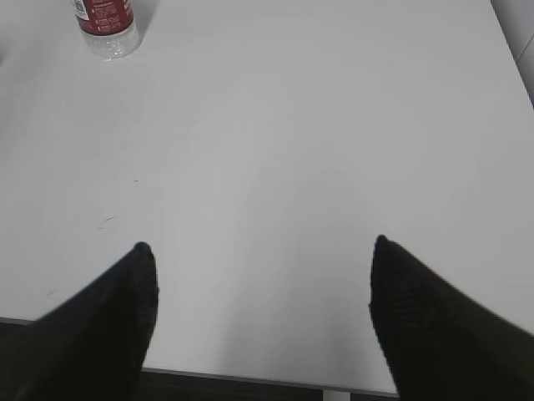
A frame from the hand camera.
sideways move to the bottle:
Left: 17 cm
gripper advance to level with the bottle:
41 cm
